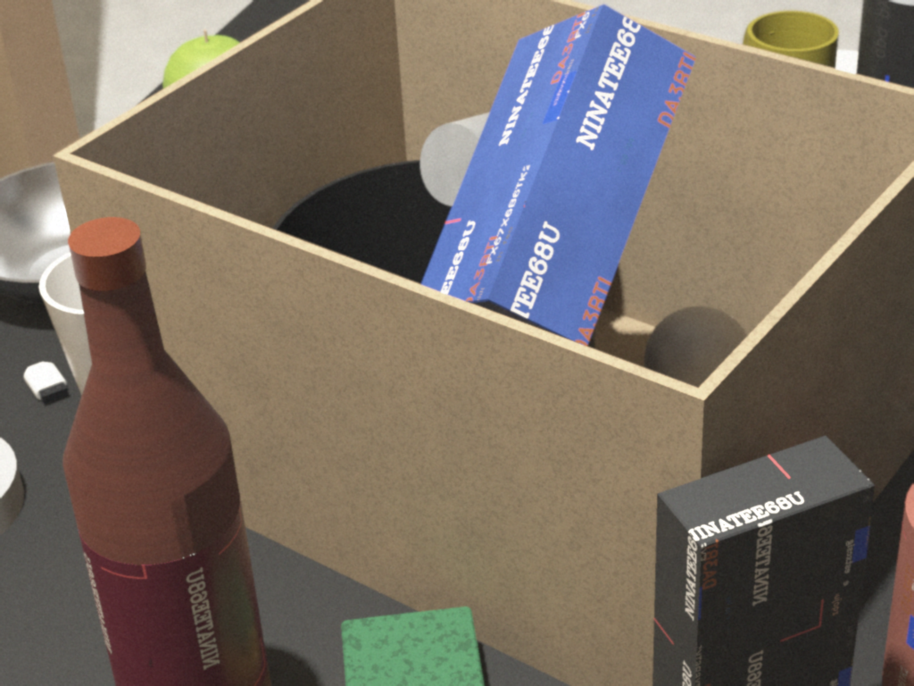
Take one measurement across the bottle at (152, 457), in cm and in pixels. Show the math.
Real size ≈ 7.4 cm
Edge pixels: (65, 472), (231, 444)
Apparent size = √((231 − 65)² + (472 − 444)²) = 168 px
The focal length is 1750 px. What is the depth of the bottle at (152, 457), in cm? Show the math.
Distance = focal length × real size / apparent size = 1750 × 7.4 / 168 = 77.1 cm
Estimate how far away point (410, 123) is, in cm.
119.9
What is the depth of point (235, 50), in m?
1.036
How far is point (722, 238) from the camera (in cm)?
108.6
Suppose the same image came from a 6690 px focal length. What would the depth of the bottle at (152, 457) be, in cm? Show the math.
Distance = focal length × real size / apparent size = 6690 × 7.4 / 168 = 294.7 cm
